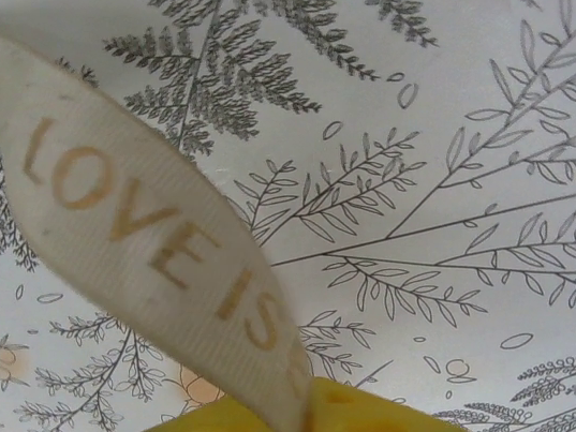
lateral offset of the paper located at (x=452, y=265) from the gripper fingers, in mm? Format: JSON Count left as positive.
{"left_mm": -37}

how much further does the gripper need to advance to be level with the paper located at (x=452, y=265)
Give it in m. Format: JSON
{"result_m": 0.018}

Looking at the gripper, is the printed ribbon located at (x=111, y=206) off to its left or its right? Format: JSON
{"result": "left"}

